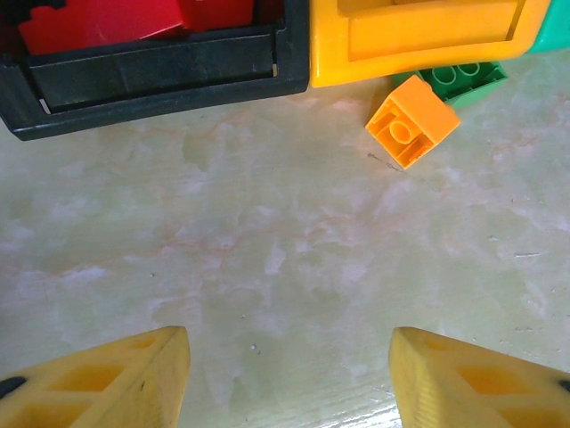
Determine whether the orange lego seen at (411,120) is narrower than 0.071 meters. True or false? True.
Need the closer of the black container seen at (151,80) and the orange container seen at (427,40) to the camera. The black container is the nearer one.
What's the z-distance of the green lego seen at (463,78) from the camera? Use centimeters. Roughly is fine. Somewhere near 18 centimeters.
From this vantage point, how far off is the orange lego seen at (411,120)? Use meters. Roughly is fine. It's about 0.16 meters away.
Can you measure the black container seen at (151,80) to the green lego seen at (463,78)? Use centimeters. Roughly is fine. About 15 centimeters apart.
